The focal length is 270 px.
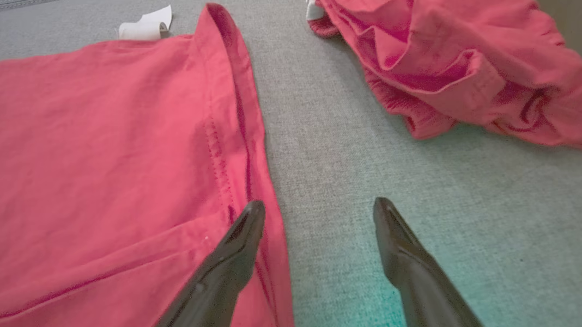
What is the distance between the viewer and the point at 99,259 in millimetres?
105

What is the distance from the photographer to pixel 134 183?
12.8cm

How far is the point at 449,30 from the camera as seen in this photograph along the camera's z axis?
107mm

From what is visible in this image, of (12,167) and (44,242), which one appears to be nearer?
(44,242)

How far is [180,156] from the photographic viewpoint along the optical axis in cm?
13.4

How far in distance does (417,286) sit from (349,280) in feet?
0.14

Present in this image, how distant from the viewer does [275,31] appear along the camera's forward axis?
20.6 centimetres

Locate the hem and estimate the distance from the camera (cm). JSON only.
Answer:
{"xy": [240, 148], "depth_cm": 13.1}

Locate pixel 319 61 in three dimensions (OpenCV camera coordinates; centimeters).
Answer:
(1.9, -6.7, 18.3)

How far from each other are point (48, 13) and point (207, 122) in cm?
23.2

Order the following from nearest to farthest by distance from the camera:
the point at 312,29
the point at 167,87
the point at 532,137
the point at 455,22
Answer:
the point at 455,22 < the point at 532,137 < the point at 167,87 < the point at 312,29

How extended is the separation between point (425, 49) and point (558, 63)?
0.217ft

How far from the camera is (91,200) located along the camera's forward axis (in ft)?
0.41

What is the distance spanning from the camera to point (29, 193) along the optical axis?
126 millimetres

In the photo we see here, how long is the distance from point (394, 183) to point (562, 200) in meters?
0.09

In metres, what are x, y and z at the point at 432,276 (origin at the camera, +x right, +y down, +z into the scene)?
(0.037, 0.029, 0.064)

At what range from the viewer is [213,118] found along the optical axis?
0.14 metres

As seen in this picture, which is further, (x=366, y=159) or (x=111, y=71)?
(x=111, y=71)
